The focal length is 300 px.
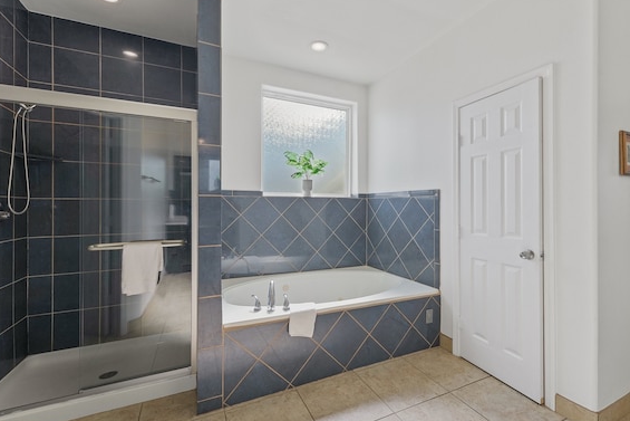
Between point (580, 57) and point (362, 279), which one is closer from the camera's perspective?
point (580, 57)

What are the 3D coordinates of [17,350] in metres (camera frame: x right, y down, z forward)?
(-1.98, 0.93, 2.10)

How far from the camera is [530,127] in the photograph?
1.74 metres

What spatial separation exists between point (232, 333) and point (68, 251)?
151 centimetres

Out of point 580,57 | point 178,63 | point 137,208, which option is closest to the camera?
point 580,57

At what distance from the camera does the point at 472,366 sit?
215cm

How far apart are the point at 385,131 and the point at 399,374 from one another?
2225 millimetres

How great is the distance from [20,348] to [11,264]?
1.94 ft

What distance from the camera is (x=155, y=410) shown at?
5.82 ft

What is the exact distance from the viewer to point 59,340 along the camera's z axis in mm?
2294

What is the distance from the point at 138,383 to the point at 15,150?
67.6 inches

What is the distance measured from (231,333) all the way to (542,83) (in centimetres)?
233

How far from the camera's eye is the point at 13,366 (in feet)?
6.75

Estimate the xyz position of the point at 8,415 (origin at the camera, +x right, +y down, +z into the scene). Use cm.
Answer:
(-155, 103, 160)

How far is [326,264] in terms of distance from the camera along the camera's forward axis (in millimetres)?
3191

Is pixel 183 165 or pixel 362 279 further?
pixel 362 279

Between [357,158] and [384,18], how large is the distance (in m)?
1.45

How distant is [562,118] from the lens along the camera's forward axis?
1605 mm

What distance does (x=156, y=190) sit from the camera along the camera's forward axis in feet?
6.86

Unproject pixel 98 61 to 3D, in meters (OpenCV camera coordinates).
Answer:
(-1.72, -1.19, 2.43)

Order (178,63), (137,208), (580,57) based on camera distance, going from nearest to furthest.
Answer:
(580,57), (137,208), (178,63)

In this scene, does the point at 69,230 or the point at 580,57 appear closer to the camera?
the point at 580,57

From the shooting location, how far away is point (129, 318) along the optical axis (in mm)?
2120
